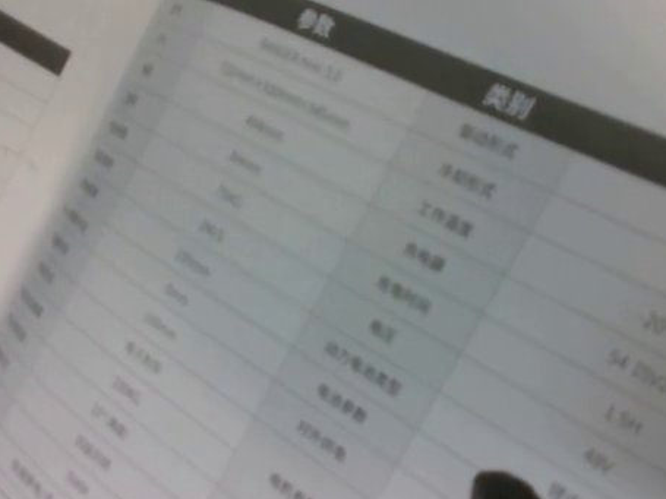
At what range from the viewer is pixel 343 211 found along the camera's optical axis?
7.67 inches

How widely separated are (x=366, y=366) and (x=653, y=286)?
0.06 metres

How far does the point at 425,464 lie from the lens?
17.0 cm

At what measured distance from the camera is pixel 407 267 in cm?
18.3

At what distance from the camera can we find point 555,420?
6.31 inches

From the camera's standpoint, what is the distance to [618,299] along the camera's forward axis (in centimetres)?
16.1

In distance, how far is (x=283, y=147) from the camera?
20.8 centimetres

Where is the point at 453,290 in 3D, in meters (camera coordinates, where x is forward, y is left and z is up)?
(0.177, -0.024, -0.008)

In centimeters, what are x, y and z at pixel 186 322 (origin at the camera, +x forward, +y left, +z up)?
(20.8, 3.5, -1.7)

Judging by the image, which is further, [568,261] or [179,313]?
[179,313]

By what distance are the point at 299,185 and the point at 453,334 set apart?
0.05 metres

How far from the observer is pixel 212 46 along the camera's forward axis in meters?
0.23

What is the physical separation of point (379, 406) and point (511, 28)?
8.2 cm

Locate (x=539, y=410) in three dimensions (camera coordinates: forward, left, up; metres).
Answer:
(0.162, -0.038, -0.029)

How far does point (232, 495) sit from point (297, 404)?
0.083ft

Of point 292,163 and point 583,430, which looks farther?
point 292,163

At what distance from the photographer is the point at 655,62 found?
17.1 centimetres

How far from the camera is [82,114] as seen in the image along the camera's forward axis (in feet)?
0.80

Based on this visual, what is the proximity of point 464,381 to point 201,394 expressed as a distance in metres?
0.06

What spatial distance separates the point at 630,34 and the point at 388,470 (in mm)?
95

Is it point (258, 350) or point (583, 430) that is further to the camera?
point (258, 350)
